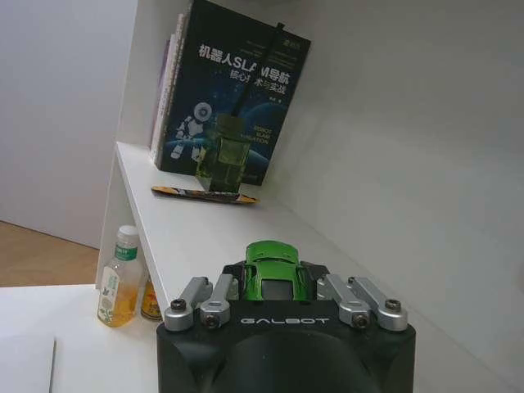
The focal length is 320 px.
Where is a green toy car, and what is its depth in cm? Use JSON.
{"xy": [273, 270], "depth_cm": 19.8}
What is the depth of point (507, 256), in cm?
25.7
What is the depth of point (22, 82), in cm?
179.4
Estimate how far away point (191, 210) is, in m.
0.399
